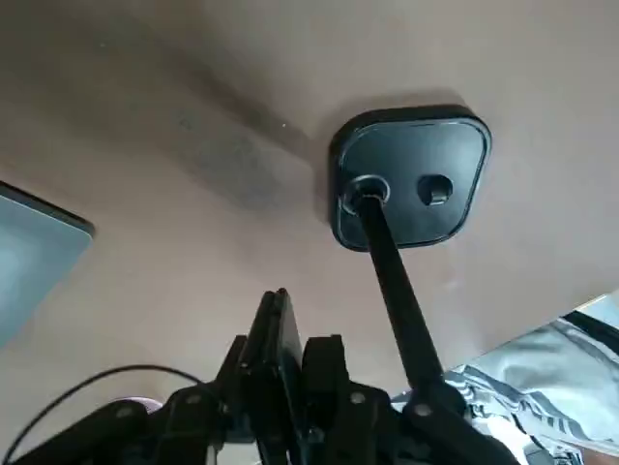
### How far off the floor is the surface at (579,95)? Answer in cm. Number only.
0.0

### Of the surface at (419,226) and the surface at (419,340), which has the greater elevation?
surface at (419,340)

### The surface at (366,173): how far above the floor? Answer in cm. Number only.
1.6

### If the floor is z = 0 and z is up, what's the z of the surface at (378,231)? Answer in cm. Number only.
6.2

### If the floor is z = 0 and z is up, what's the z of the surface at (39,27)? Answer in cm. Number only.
0.0

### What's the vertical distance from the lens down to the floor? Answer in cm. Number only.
24.1

